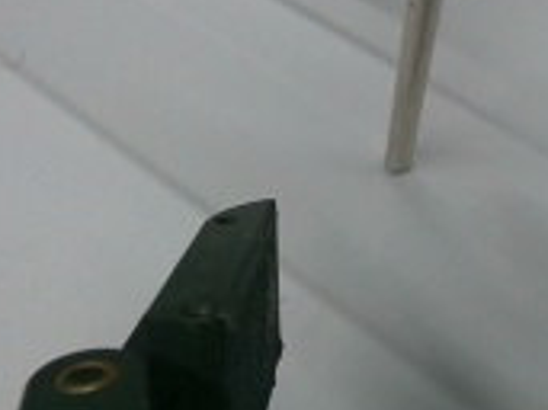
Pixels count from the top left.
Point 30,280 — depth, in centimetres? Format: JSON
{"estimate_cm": 15.6}
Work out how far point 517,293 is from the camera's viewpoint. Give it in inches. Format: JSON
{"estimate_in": 5.3}
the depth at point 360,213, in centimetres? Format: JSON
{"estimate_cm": 14.9}
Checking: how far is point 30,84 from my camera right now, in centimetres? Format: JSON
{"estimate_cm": 18.1}
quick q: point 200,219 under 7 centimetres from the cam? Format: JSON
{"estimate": false}
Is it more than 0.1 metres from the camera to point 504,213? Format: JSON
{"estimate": true}
